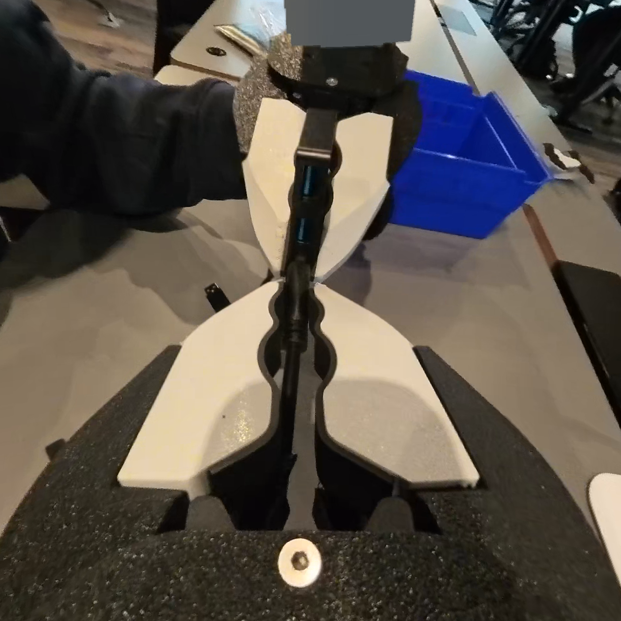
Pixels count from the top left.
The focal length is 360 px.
(1) What's the z-distance of the spot at pixel [410, 208] from the camera?
Solution: 16.9 in, roughly.
(2) What's the z-distance of the spot at pixel [378, 470] from the camera?
Solution: 2.5 in, roughly.
(3) What's the z-distance of the spot at pixel [547, 373] from the camera?
Solution: 14.3 in, roughly.
